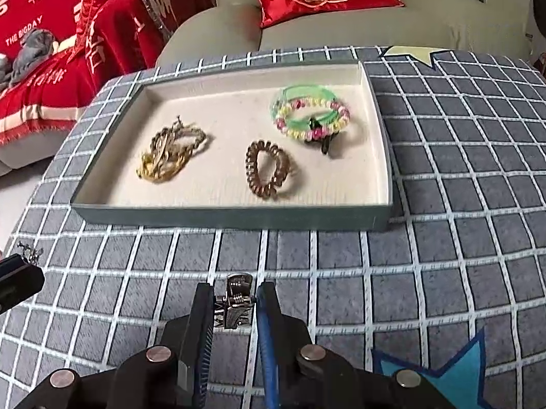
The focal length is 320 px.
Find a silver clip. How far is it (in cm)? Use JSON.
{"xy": [234, 309], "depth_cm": 12.7}
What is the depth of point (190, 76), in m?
0.39
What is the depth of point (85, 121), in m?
0.46
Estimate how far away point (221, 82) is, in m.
0.38
